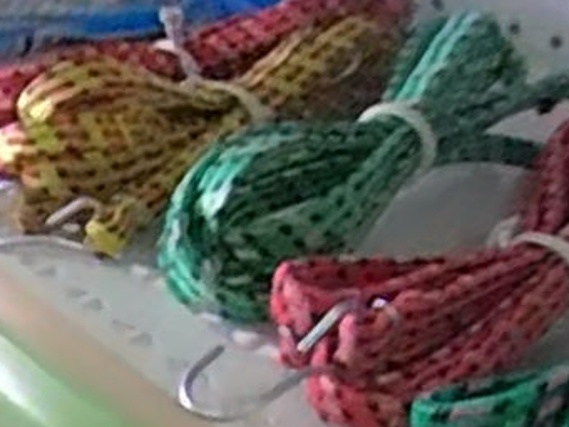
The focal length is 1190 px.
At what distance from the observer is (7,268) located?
382mm

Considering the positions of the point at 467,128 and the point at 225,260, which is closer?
the point at 225,260

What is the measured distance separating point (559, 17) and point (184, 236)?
0.985ft

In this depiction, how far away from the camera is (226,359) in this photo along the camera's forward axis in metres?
0.36

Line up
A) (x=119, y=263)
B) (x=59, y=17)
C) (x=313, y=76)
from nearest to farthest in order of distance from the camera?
(x=119, y=263)
(x=313, y=76)
(x=59, y=17)

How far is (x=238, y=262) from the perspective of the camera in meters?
0.36

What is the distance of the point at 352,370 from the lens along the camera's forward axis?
1.011ft

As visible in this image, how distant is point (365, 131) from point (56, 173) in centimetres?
10.4

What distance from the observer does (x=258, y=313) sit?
0.35m

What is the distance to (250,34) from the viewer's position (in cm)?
49.9

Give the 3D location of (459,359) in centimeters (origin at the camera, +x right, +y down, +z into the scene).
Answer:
(4.6, 3.8, 31.7)

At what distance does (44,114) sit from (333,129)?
0.316ft

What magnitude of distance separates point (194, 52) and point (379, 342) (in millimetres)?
222

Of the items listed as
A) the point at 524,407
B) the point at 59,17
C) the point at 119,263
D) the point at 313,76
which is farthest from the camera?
the point at 59,17

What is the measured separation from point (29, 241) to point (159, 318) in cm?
5.7

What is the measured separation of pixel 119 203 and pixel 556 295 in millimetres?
140

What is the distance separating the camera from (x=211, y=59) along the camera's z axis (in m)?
0.50

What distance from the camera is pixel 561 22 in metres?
0.58

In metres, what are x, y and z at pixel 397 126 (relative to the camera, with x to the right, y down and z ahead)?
(0.038, -0.029, 0.403)

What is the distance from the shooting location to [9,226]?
0.40 meters

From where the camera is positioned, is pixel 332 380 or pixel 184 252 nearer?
pixel 332 380

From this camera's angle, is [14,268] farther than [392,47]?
No

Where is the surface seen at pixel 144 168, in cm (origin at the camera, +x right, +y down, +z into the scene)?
(-4.8, -1.5, 40.4)
